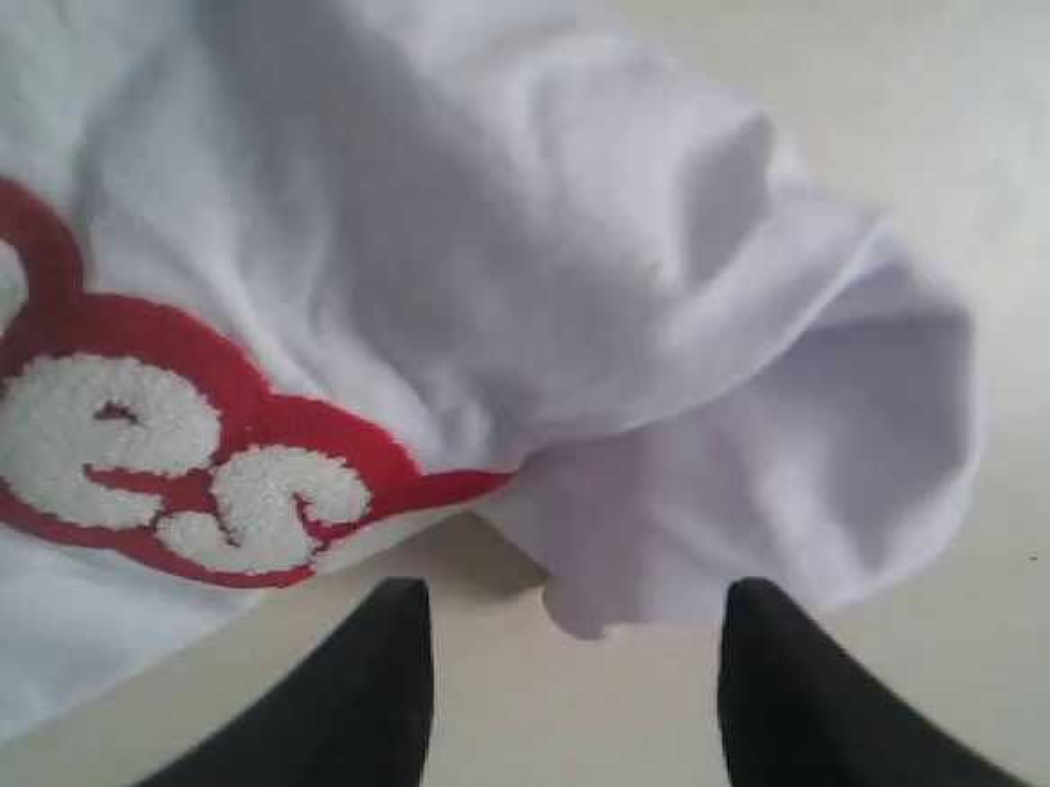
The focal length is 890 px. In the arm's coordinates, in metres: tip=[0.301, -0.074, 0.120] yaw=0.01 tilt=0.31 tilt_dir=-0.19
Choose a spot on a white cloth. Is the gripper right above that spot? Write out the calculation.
White cloth: at (478, 226)
Where the gripper would land: (468, 415)
Offset right in the picture ≈ 0.001 m
Offset up in the picture ≈ 0.042 m
Picture right, in the arm's axes = (cos(yaw), sin(yaw)) = (cos(0.01), sin(0.01)) = (1.000, 0.010)
Picture up, in the arm's axes = (-sin(yaw), cos(yaw)) = (-0.010, 1.000)
Move = offset right × picture right + offset up × picture up = 0.001 × (1.000, 0.010) + 0.042 × (-0.010, 1.000) = (0.001, 0.042) m
New position = tip + move = (0.301, -0.074) + (0.001, 0.042) = (0.302, -0.032) m
Distance to move = √(0.001² + 0.042²) = 0.042 m
Lined up (within 0.02 m)? 0.042 ≥ 0.02, so no
